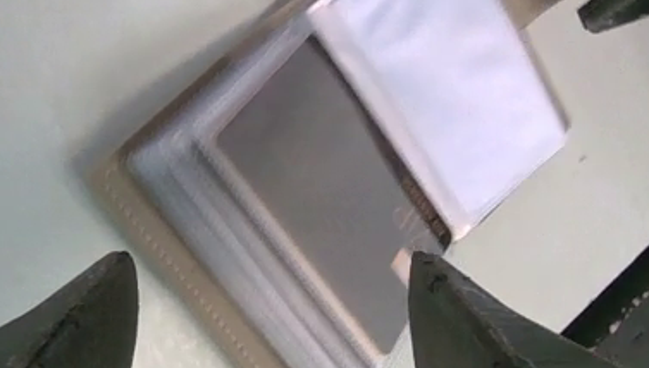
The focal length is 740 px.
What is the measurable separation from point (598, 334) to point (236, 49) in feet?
0.66

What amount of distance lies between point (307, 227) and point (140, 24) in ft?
0.24

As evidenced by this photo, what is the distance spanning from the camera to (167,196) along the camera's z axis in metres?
0.19

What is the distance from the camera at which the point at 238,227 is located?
0.20 m

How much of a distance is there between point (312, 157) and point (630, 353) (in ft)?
0.65

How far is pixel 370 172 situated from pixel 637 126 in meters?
0.18

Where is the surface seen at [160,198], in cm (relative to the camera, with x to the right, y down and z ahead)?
(-4.4, 0.4, 19.4)

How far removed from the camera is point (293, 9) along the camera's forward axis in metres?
0.23

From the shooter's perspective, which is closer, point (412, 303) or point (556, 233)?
point (412, 303)

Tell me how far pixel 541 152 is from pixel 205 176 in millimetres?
133

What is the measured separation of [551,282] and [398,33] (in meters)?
0.13

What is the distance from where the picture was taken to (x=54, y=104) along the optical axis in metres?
0.19

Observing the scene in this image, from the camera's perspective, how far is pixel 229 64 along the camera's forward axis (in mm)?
218

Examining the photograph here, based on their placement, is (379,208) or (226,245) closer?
(226,245)

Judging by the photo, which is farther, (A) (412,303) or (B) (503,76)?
(B) (503,76)

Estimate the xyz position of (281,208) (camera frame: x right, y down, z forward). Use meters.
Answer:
(-0.012, 0.007, 0.202)

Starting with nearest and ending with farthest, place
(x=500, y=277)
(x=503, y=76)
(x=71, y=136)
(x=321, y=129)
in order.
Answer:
1. (x=71, y=136)
2. (x=321, y=129)
3. (x=503, y=76)
4. (x=500, y=277)

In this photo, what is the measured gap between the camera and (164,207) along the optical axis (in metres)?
0.20

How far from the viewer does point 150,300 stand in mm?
202

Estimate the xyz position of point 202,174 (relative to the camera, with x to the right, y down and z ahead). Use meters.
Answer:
(-0.032, -0.002, 0.192)

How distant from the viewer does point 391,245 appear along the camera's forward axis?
0.751 ft

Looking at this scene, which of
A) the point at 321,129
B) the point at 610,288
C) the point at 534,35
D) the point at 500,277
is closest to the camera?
the point at 321,129

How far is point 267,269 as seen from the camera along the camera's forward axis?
0.20 meters
